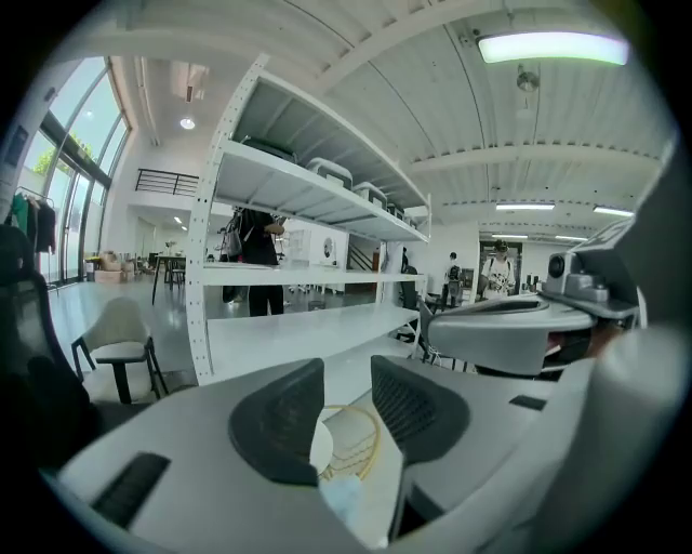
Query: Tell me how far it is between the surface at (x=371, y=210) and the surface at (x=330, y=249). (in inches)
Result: 151.4 in.
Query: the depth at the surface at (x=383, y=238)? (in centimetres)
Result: 197.7 cm.
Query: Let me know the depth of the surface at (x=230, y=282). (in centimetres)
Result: 45.4 cm.
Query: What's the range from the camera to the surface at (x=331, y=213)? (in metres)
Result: 1.167 m.
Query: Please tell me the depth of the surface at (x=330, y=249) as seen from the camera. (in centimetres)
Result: 470.3 cm.
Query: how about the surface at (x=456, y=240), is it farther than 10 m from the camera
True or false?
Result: False.
